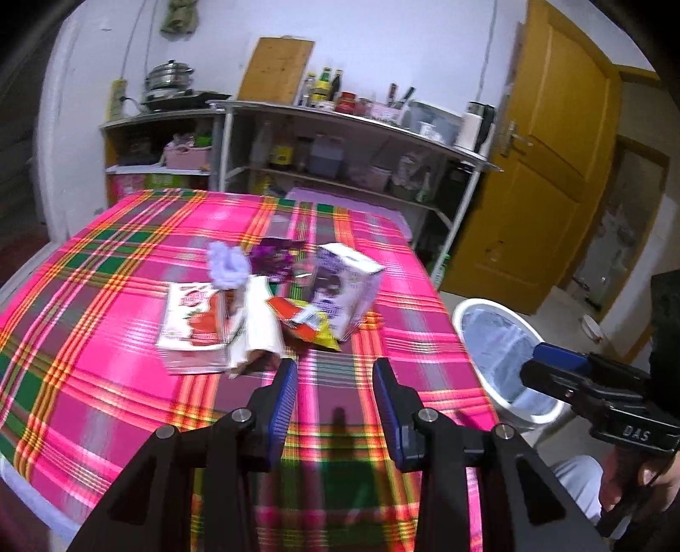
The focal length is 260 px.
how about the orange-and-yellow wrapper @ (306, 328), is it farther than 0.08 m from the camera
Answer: yes
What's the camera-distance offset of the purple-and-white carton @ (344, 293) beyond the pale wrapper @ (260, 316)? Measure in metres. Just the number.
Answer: 0.030
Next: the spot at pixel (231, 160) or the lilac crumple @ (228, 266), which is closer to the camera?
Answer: lilac crumple @ (228, 266)
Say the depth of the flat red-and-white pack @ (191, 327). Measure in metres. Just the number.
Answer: 0.169
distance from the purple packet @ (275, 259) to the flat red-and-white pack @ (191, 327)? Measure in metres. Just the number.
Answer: 0.120
